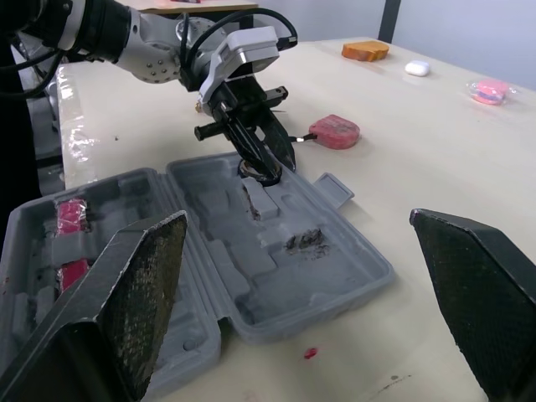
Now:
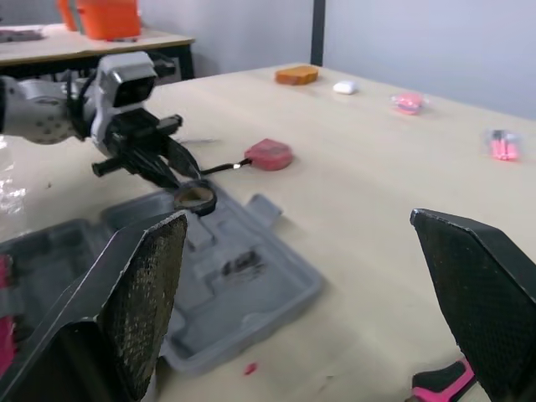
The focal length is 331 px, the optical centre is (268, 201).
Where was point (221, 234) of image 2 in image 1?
[286, 208]
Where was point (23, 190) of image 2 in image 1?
[92, 140]
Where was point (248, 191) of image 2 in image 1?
[312, 167]
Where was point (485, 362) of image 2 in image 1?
on the gripper
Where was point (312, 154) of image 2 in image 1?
[381, 136]
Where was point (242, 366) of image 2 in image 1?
[303, 347]
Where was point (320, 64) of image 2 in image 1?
[389, 40]
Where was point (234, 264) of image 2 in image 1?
[300, 239]
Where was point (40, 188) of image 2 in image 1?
[109, 139]
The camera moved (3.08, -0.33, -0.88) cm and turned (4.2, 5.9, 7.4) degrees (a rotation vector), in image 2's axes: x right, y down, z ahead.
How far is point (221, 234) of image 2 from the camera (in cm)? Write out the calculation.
Same point in image 1: (286, 208)
Lens distortion: small
Corrected for the turn = (286, 208) rotated by (-4.2, -5.9, -7.4) degrees = (254, 232)
Shift in x = 254 - 221 = 33 px
Pixels from centre = 254 - 268 = -14 px
Depth = (focal length * move right - pixels from centre * move ahead) / shift = (331 * 3.08 - (-14) * (-0.88)) / 33 = (1019.48 - 12.32) / 33 = 1007.16 / 33 = 30.5 cm
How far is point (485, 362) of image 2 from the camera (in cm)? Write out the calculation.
Same point in image 1: it moves with the camera, so can't triangulate
Depth: about 6.9 cm
